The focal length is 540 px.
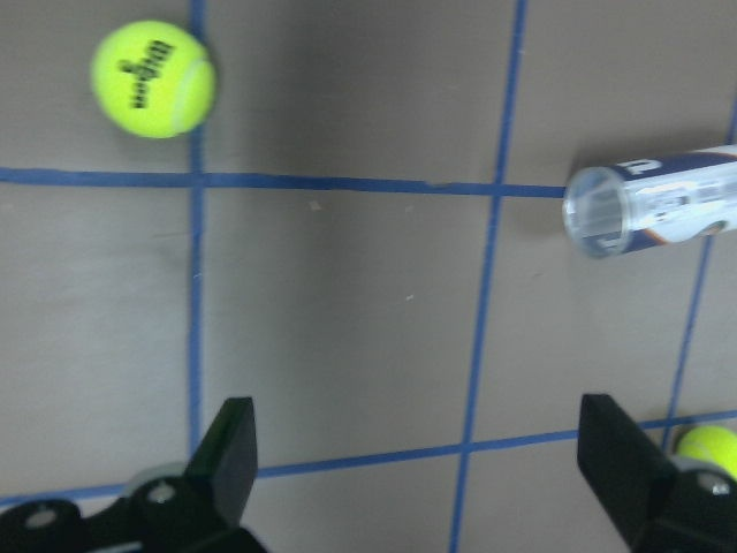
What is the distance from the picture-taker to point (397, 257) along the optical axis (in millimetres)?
439

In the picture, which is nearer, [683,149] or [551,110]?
[551,110]

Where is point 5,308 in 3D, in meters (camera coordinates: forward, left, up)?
(0.365, 0.254, -0.023)

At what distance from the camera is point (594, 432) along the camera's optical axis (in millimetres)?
133

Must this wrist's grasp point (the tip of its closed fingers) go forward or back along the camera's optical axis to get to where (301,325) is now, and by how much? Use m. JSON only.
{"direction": "forward", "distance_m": 0.270}

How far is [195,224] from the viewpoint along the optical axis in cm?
38.8

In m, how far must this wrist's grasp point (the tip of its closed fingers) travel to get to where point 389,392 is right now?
0.313

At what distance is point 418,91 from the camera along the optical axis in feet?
1.352

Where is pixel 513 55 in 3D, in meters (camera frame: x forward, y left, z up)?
(0.428, -0.107, 0.174)

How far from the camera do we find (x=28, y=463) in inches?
15.42

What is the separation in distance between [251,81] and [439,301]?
0.746 ft

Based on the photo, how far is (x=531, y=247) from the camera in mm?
474

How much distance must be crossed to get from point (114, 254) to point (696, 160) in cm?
45.7

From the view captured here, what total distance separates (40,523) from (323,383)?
36.0 cm

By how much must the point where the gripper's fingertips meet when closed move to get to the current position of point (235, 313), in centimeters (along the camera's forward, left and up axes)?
(25.2, 12.0, 0.9)

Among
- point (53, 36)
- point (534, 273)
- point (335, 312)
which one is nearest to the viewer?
point (53, 36)

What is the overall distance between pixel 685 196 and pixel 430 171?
202 millimetres

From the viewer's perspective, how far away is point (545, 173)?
46.1 centimetres

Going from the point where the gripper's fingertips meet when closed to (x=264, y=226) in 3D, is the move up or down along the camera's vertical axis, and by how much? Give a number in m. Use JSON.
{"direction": "up", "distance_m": 0.075}

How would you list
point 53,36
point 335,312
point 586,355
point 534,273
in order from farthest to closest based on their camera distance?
point 586,355, point 534,273, point 335,312, point 53,36

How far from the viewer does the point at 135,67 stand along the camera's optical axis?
0.300 meters

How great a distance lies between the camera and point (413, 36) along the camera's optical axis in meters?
0.401

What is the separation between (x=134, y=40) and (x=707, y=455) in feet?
2.012

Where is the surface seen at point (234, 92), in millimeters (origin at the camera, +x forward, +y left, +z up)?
(375, 100, 127)

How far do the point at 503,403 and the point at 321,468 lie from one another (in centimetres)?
17.7

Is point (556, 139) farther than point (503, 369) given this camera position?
No

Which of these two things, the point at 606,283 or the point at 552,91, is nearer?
the point at 552,91
